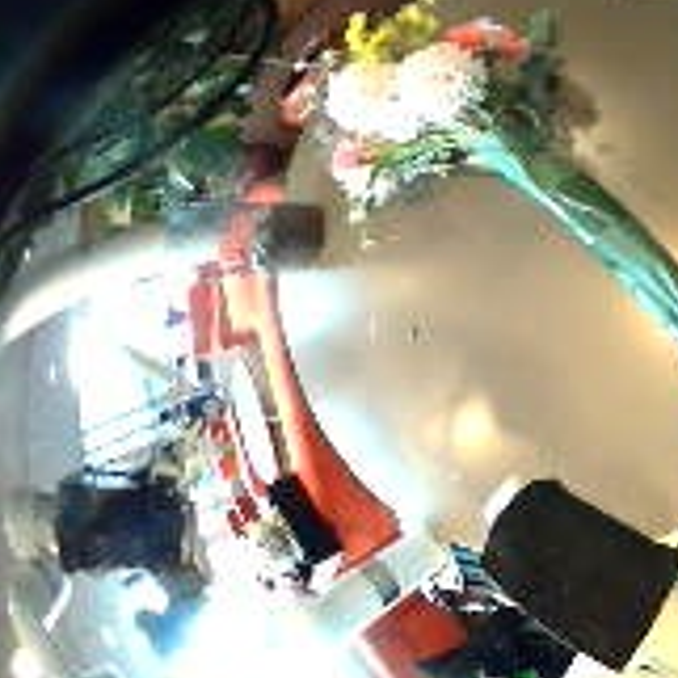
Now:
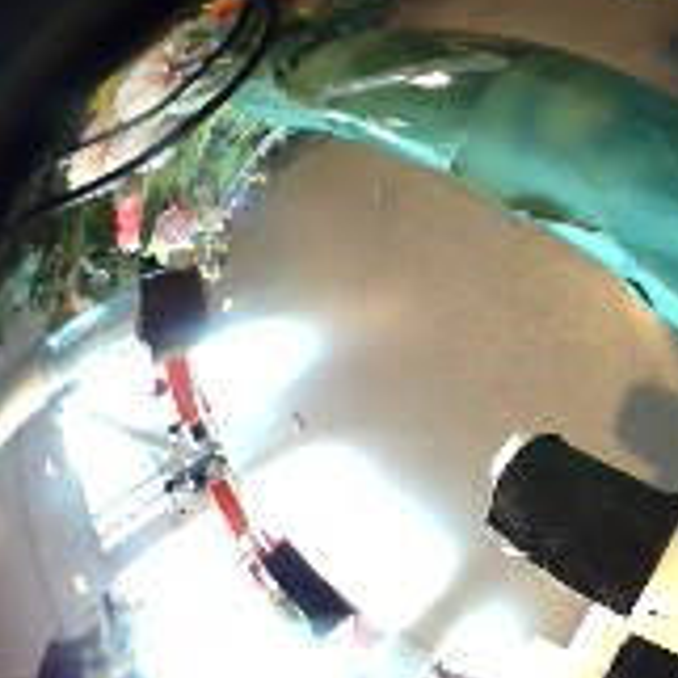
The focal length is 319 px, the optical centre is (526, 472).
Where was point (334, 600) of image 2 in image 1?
[325, 534]
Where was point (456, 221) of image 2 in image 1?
[572, 253]
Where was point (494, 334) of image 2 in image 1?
[577, 302]
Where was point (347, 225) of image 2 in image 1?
[509, 233]
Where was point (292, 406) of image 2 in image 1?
[416, 323]
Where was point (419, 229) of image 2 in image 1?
[552, 250]
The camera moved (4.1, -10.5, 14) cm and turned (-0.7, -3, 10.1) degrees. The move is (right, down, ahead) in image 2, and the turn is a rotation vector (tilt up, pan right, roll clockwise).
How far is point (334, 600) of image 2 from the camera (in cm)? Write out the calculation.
Same point in image 1: (325, 534)
Lens distortion: too large to triangulate
Depth ≈ 94.0 cm
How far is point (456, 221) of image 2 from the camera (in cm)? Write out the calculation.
Same point in image 1: (572, 253)
Lens distortion: too large to triangulate
Depth ≈ 8.9 cm
